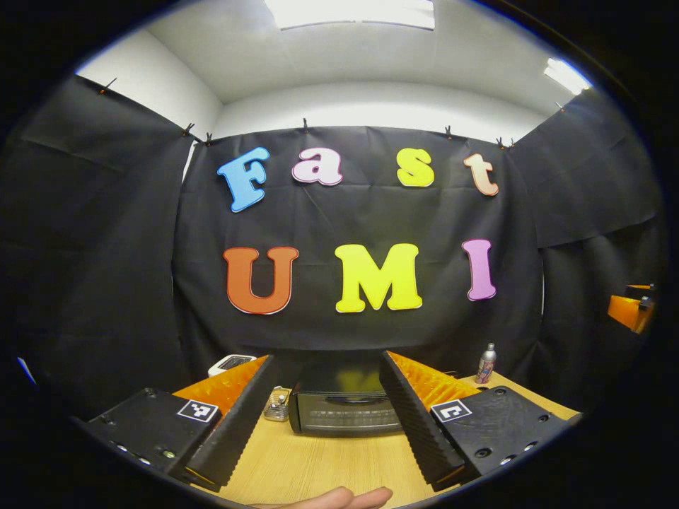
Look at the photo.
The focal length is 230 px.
- Depth to point (254, 133), please.
- 96.9 centimetres
- i need the depth for point (175, 338)
- 70.2 centimetres
- Check whether the distance from the camera to point (166, 239) exceeds 50 centimetres. True or false?
- True
